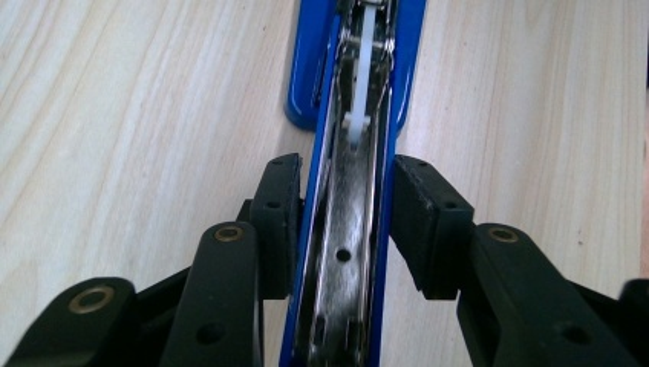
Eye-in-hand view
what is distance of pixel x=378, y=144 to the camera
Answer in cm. The depth is 9.4 cm.
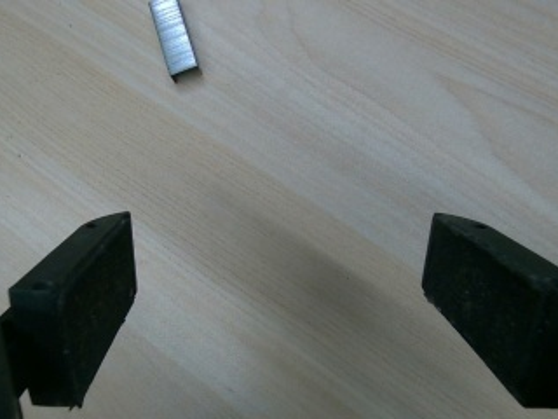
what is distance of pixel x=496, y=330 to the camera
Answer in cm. The depth is 7.7 cm.
